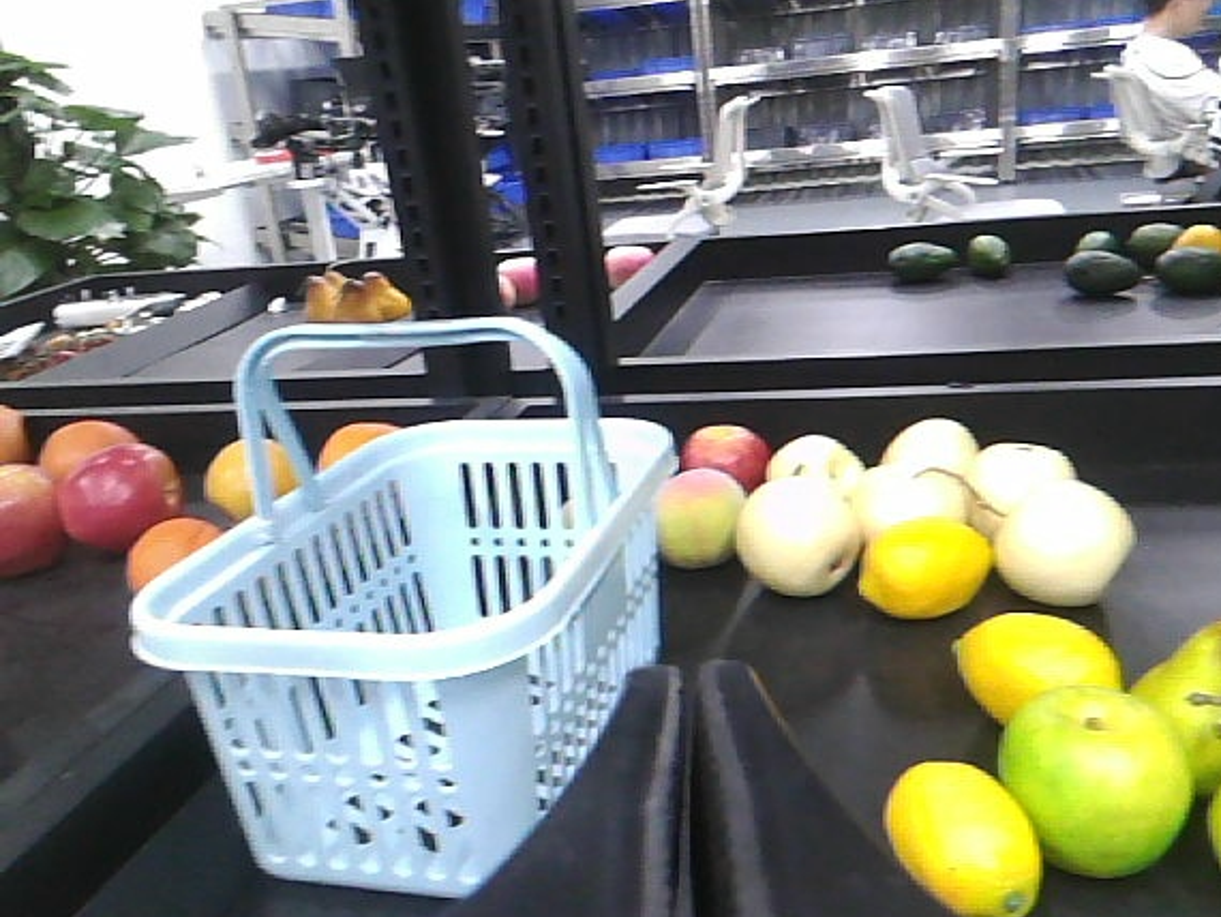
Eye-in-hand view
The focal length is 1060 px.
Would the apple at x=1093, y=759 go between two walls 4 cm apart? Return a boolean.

false

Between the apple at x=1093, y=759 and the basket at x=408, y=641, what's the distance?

28.9 cm

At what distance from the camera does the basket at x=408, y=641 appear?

41.4 cm

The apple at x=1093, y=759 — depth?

45.1 cm

